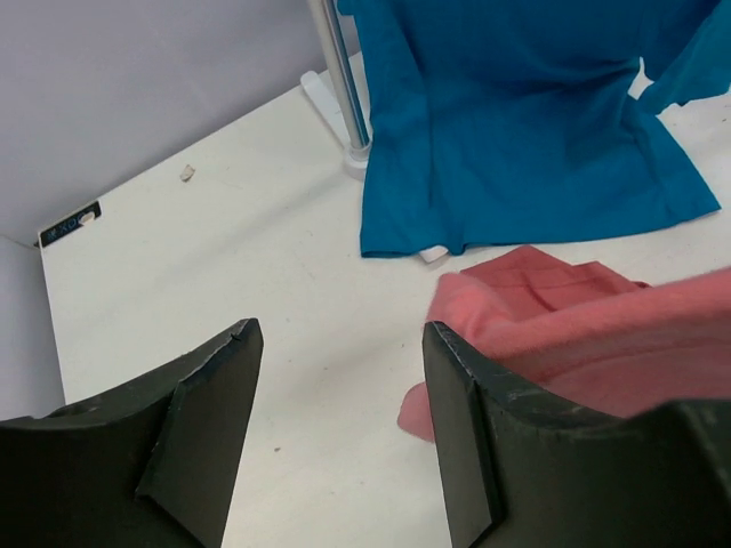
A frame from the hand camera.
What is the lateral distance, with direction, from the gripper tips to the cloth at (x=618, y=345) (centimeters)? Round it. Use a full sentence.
The left-right offset of the cloth at (x=618, y=345) with respect to the end effector is 7 cm right.
